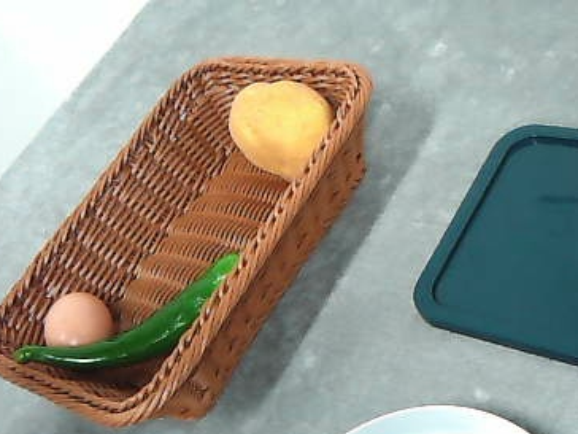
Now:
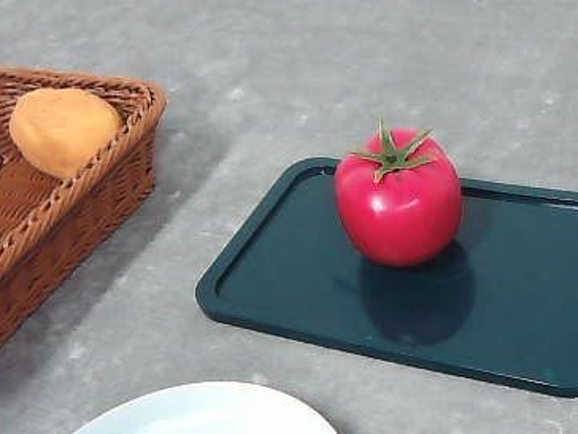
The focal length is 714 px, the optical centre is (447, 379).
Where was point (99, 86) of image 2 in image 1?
[306, 71]
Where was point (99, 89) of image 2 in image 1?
[306, 75]
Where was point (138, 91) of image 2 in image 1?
[345, 75]
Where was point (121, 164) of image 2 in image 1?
[334, 161]
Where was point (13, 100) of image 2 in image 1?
[229, 91]
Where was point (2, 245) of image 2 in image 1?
[237, 265]
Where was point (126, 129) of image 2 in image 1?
[337, 124]
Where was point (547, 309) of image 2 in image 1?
out of view
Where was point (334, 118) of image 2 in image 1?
[544, 70]
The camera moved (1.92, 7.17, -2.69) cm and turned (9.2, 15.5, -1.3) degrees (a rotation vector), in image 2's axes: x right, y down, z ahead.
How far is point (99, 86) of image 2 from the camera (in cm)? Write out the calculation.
In image 1: (306, 71)
Lens distortion: small
With the camera's turn undone = (306, 71) rotated by (-9.2, -15.5, 1.3) degrees = (109, 173)
Disparity in y = 173 - 86 = 87 px
Pixels from centre = 173 - 379 = -206 px
Depth = (focal length × move down - pixels from centre × move ahead) / disparity = (714 × 7.17 - (-206) × (-2.69)) / 87 = (5119.38 - 554.14) / 87 = 4565.24 / 87 = 52.5 cm
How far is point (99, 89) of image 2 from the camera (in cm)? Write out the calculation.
In image 1: (306, 75)
Lens distortion: small
With the camera's turn undone = (306, 75) rotated by (-9.2, -15.5, 1.3) degrees = (109, 177)
Disparity in y = 177 - 89 = 88 px
Pixels from centre = 177 - 379 = -202 px
Depth = (focal length × move down - pixels from centre × move ahead) / disparity = (714 × 7.17 - (-202) × (-2.69)) / 88 = (5119.38 - 543.38) / 88 = 4576 / 88 = 52.0 cm
